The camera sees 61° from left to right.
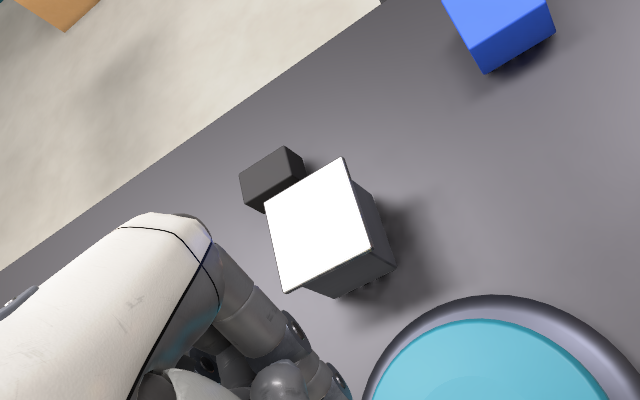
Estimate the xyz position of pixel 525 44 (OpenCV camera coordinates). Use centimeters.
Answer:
(15.5, -11.7, 40.6)

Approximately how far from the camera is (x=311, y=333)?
430mm

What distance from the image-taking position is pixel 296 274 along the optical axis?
382 millimetres

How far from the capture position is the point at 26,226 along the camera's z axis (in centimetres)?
251.7

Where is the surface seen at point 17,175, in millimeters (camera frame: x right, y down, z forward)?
(-1546, -125, 2751)

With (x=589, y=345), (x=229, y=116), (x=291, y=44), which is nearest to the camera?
(x=589, y=345)

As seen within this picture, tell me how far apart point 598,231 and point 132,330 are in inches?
12.69

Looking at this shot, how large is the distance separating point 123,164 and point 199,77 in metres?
0.49

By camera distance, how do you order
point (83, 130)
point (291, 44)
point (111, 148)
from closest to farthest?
point (291, 44)
point (111, 148)
point (83, 130)

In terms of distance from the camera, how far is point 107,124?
2.44 meters

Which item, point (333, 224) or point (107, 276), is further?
point (333, 224)

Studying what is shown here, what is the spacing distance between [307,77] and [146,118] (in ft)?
6.23

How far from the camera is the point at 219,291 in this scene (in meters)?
0.13

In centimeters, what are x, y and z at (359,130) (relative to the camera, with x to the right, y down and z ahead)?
(3.5, -6.1, 47.6)

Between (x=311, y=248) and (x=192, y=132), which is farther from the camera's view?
(x=192, y=132)

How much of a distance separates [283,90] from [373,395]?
320mm

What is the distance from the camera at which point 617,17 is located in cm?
38.3

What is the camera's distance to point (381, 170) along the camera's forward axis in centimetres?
44.8

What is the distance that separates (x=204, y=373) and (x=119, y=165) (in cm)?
225.0

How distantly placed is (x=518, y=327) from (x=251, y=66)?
1826 mm

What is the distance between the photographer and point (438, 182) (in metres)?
0.41

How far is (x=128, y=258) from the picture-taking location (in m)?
0.11

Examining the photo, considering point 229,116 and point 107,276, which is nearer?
point 107,276
